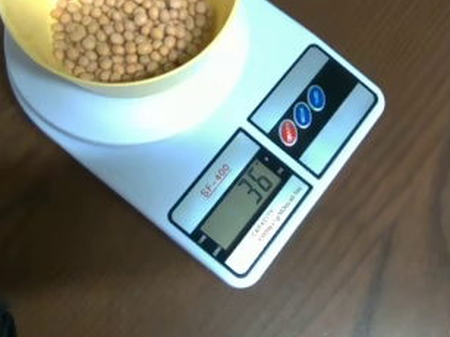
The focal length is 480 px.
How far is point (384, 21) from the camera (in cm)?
33.2
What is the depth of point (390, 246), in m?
0.29
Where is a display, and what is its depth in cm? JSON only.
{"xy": [255, 186], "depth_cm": 27.4}
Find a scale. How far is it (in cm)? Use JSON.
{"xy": [223, 151], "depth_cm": 27.5}
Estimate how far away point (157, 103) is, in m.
0.26
